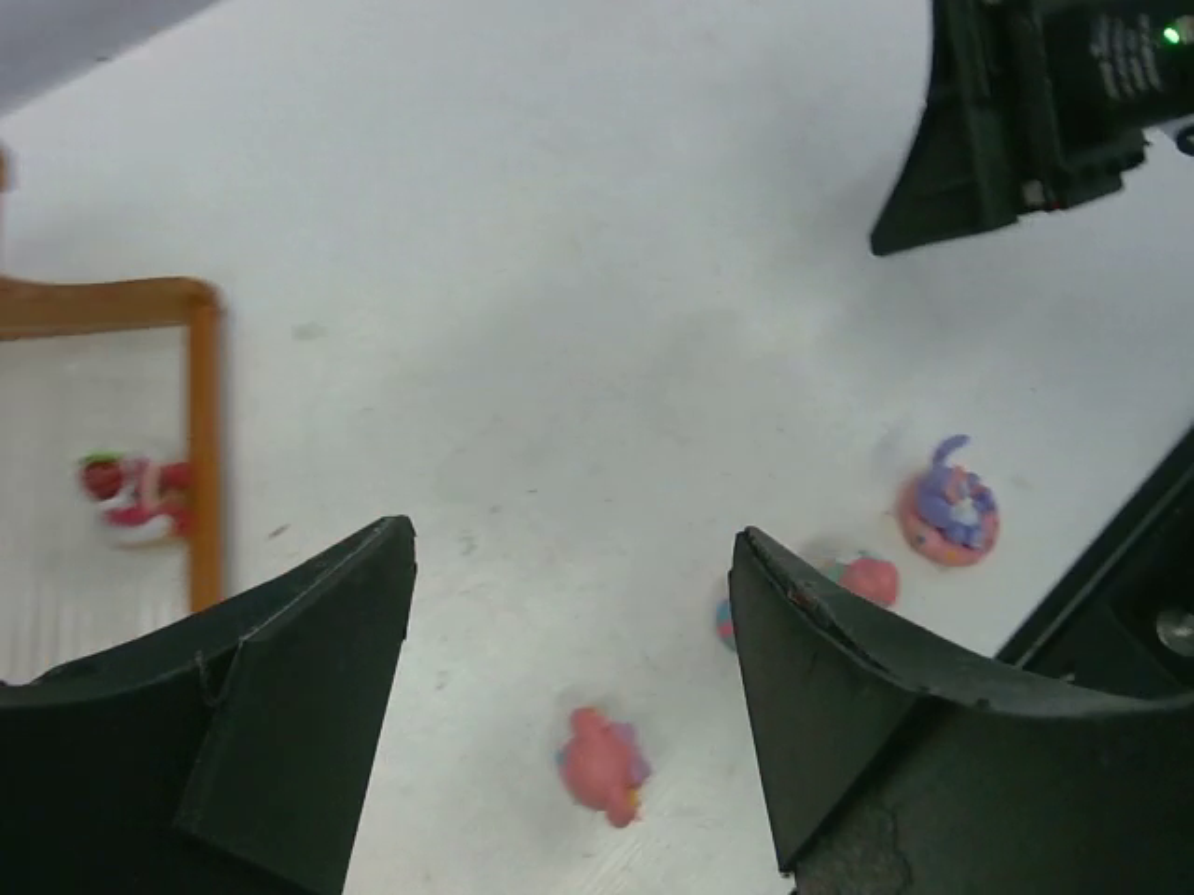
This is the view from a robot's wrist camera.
1. Width of the pink toy at pixel <603, 765> please. Roughly is fine. Say it as you would aloud.
Forty-five millimetres
